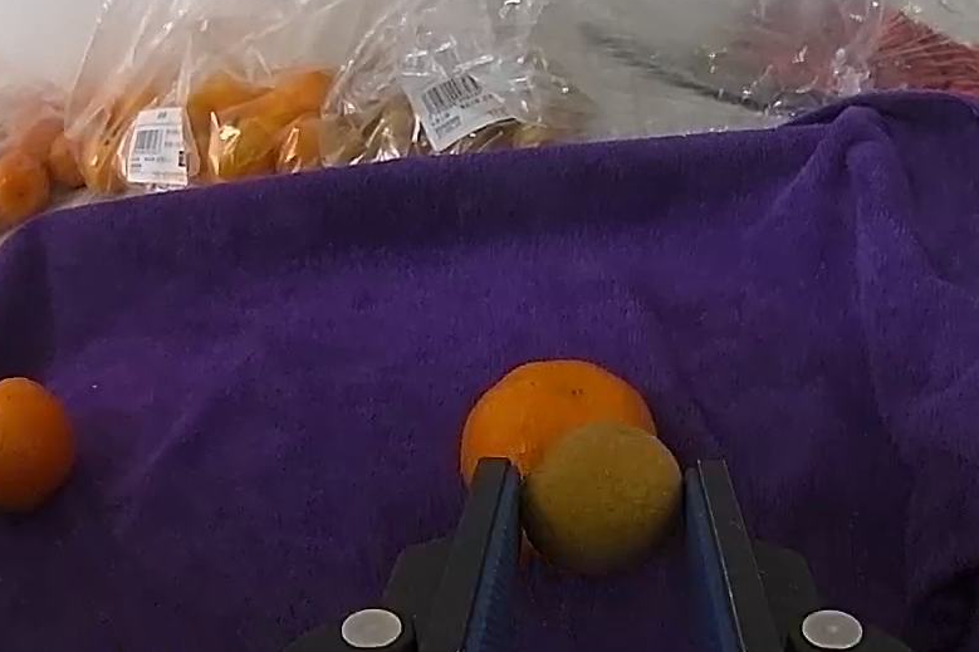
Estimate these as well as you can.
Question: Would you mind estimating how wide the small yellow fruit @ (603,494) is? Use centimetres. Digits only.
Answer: 2.1

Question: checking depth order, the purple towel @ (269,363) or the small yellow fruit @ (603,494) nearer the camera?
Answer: small yellow fruit

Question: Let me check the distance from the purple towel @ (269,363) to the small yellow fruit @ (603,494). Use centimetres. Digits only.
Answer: 15.7

